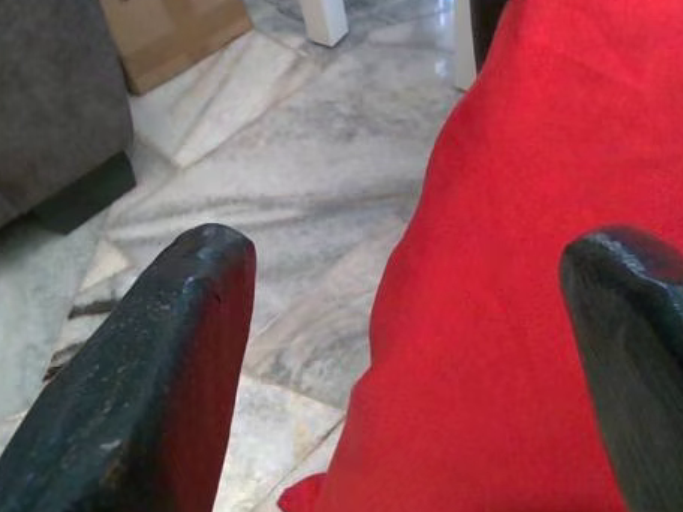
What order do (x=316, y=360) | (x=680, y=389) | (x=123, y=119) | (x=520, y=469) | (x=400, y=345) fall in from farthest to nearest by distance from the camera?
(x=123, y=119), (x=316, y=360), (x=400, y=345), (x=520, y=469), (x=680, y=389)

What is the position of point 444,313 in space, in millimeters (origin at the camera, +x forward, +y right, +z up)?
(322, 54, -30)

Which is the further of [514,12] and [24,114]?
[24,114]

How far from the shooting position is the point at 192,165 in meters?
0.868

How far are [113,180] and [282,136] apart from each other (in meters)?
0.239

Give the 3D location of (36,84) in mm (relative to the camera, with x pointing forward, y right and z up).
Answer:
(663, -336, 189)

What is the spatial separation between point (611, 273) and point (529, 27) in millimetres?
216

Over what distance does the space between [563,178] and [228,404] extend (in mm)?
214

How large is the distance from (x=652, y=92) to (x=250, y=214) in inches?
24.35

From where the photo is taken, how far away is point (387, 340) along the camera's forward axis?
1.191 ft

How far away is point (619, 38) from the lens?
0.240m

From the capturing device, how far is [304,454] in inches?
24.10

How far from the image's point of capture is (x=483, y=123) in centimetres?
28.8

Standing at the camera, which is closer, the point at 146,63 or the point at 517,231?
the point at 517,231

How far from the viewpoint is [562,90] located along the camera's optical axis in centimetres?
25.7

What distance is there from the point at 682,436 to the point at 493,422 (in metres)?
0.260

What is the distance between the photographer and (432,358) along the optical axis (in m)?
0.335

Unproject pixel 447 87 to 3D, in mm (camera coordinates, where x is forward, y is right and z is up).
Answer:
(878, 155, 251)

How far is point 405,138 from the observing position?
0.833 meters

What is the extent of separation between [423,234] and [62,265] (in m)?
0.631

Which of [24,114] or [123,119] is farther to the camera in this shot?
[123,119]

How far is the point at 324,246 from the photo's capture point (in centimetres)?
75.2

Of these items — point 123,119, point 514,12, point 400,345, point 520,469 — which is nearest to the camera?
point 514,12
